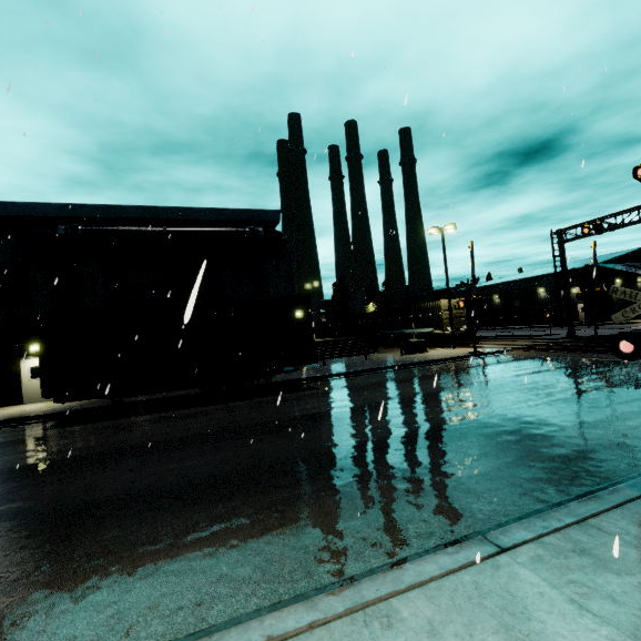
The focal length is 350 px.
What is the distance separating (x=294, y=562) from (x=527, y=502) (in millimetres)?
3519

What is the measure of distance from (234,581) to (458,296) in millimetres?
75986

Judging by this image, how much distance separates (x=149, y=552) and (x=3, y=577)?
181 centimetres

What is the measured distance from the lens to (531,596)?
323 cm

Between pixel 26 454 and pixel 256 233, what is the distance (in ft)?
51.0

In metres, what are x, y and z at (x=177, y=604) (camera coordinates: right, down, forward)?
(-1.55, 3.11, 3.91)

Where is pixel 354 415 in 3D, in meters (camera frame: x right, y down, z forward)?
(1.10, 3.07, 11.41)

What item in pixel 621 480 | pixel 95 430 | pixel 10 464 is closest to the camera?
pixel 621 480

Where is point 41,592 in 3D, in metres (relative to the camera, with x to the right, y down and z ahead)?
(-3.36, 3.29, 4.33)

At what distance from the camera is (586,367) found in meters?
16.1

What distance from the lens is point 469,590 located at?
3.37 meters

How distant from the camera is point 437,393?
13.6 metres

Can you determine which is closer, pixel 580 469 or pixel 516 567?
pixel 516 567

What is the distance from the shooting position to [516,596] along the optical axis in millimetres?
3247

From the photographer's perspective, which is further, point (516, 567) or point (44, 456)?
point (44, 456)

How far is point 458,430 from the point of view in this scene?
8894mm

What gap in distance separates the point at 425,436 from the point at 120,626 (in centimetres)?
683

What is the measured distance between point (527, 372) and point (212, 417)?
14.0m

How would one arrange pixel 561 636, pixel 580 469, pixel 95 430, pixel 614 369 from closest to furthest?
1. pixel 561 636
2. pixel 580 469
3. pixel 95 430
4. pixel 614 369

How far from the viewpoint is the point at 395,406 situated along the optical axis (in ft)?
39.7

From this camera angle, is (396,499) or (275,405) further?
(275,405)

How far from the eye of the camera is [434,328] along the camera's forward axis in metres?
31.9

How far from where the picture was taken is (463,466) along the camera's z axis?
6.77 metres
